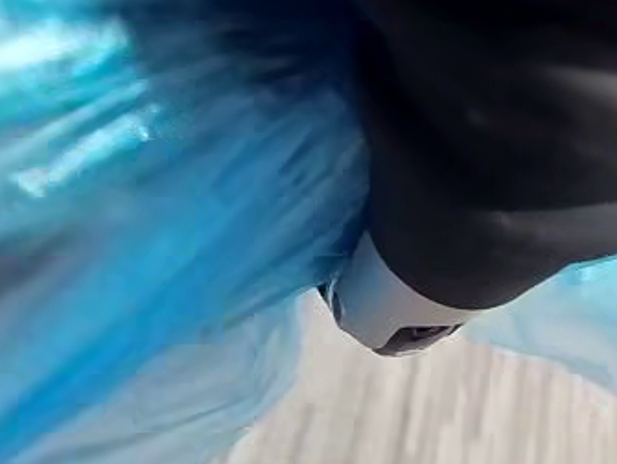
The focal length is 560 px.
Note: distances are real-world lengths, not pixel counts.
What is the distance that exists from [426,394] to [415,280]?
1.03 m

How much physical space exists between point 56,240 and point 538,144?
0.08 m

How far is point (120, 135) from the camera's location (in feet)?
0.32

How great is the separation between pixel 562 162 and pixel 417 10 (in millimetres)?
23

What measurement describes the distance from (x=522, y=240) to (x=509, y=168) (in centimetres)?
1.4

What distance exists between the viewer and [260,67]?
9.4cm

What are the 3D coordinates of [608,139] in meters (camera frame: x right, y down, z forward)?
(0.032, -0.010, 0.056)

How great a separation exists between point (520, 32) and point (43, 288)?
3.70 inches

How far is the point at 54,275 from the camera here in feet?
0.36

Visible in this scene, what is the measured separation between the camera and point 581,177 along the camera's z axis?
0.06 m

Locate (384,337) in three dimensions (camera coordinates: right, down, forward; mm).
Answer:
(17, 24, 123)

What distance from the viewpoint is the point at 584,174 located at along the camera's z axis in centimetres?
6.1

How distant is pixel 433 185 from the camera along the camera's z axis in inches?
2.88

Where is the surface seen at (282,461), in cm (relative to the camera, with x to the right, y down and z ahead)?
(-3.7, 34.4, 83.6)

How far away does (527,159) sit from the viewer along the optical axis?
0.06 m

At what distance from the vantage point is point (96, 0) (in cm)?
9.1

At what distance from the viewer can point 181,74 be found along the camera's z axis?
95 millimetres

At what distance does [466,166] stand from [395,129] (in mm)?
11
